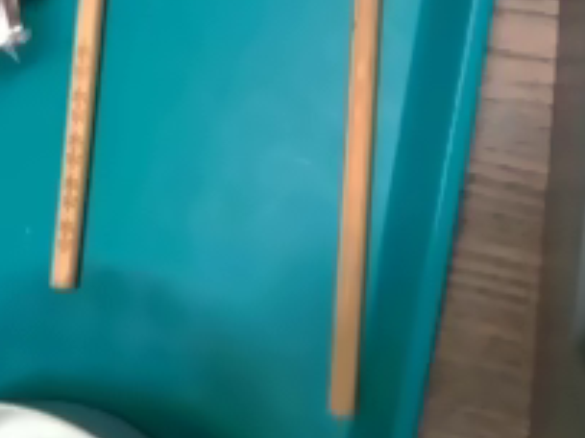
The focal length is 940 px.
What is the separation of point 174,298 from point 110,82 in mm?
66

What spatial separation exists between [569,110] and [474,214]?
0.04 meters

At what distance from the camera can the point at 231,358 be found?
27.0 centimetres

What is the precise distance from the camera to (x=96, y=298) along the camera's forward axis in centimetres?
27.6

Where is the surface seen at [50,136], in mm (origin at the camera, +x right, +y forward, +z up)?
(-73, 276, 25)

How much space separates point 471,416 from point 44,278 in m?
0.12

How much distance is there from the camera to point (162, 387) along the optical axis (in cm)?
27.4

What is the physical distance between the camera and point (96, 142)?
27.3 cm

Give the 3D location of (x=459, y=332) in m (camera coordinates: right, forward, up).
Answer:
(0.041, 0.260, -0.029)

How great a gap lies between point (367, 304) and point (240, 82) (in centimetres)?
6.9

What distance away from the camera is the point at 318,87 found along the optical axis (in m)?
0.26

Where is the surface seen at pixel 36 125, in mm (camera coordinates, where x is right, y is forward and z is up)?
(-77, 276, 29)

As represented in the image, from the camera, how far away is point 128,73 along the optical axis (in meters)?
0.27

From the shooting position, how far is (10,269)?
28.1cm

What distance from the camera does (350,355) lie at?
25.9 cm

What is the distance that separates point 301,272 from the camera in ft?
0.87

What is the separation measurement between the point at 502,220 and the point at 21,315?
13.9 centimetres
